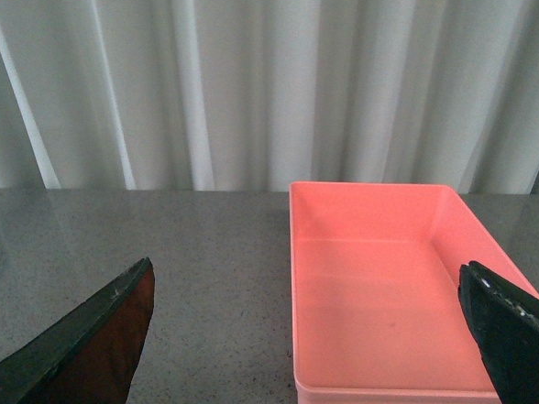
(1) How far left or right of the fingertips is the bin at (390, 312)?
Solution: Taken left-right from the claw, the bin at (390, 312) is located 14 centimeters right.
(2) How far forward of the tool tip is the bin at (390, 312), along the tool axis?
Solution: In the pointing direction, the distance still to close between the jaws and the bin at (390, 312) is 24 centimeters.
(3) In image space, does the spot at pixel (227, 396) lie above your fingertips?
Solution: No.
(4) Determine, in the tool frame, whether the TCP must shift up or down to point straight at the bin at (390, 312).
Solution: To aim directly at the bin at (390, 312), the end effector must shift, in its own frame, down.
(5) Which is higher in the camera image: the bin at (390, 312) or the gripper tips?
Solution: In the camera image, the gripper tips appear higher than the bin at (390, 312).
